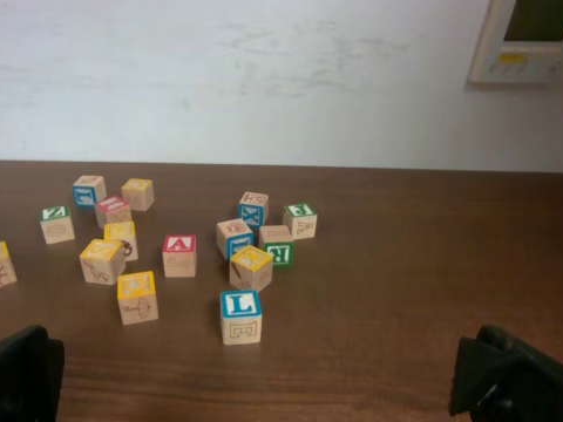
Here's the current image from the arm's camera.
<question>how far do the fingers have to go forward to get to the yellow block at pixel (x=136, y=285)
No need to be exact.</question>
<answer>0.19 m.</answer>
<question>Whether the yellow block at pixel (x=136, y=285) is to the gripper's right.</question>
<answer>No.</answer>
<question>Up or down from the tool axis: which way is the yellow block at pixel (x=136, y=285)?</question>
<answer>Down.</answer>
